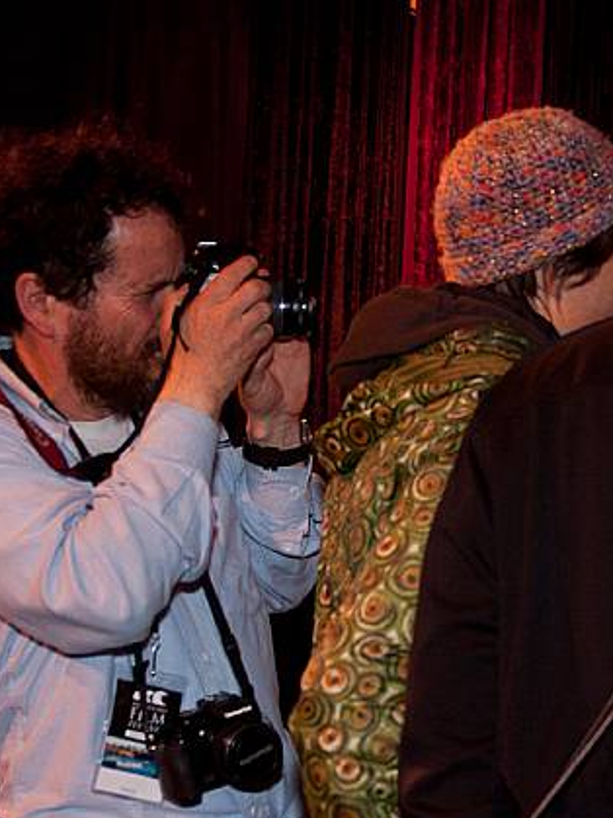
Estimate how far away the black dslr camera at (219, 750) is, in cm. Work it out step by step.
Edges: (155, 750), (283, 750)
Real size ≈ 16.9 cm
Apparent size = 283 - 155 = 128 px
Focal length ≈ 1630 px
Depth = focal length · real size / apparent size = 1630 · 16.9 / 128 = 215.2 cm
